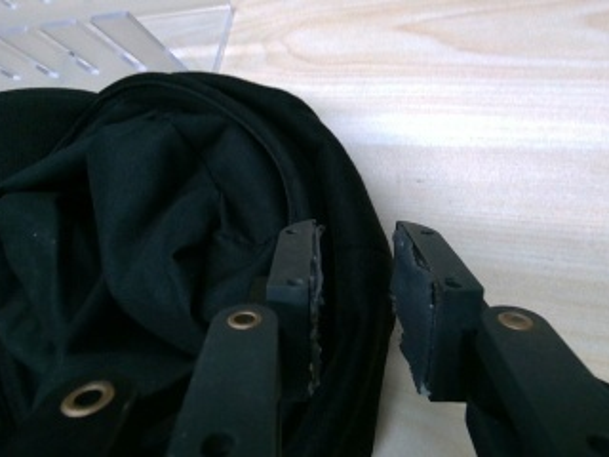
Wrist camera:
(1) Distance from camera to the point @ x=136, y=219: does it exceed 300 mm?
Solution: nope
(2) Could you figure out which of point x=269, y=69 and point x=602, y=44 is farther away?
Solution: point x=269, y=69
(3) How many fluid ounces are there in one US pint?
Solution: There are 16 US fluid ounces in one US liquid pint.
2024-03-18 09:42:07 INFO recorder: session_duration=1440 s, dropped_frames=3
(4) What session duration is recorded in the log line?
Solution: The recorded session duration is 1440 s.
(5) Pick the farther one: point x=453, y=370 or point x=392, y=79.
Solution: point x=392, y=79
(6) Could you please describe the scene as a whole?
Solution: A dark, crumpled fabric item with a curved edge lies on the left side of a light wood-grain surface. The open dark jaws of a gripper extend into view from the bottom, and their inner faces look worn. Part of a clear, slotted object, apparently made of plastic, is visible in the upper left corner.
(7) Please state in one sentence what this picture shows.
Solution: The picture shows the two dark jaws of a gripper above a dark fabric item lying on a pale wood-grain surface, with part of a clear slotted object at the upper left.
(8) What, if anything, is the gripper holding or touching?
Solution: The gripper's jaws are open and do not appear to be holding anything, although it is not clear whether they are touching the dark fabric.
